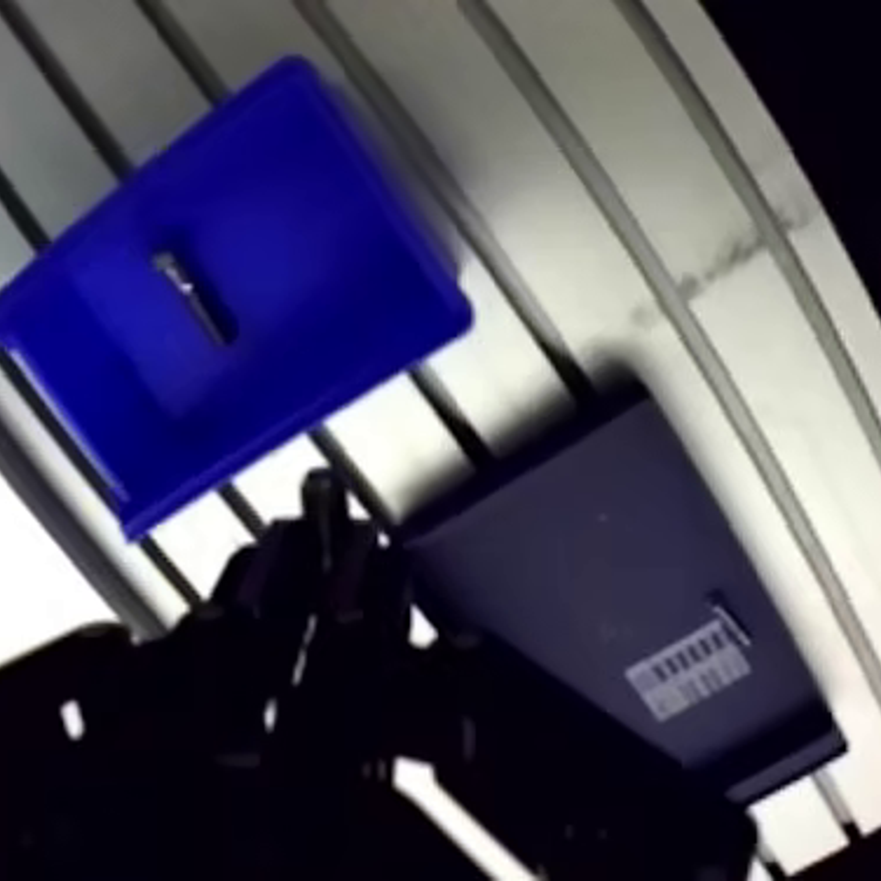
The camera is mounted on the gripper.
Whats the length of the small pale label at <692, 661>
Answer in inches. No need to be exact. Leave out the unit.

2

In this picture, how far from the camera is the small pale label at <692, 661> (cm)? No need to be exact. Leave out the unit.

40

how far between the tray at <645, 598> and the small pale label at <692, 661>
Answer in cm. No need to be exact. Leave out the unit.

4

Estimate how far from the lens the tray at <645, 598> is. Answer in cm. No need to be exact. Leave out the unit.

39

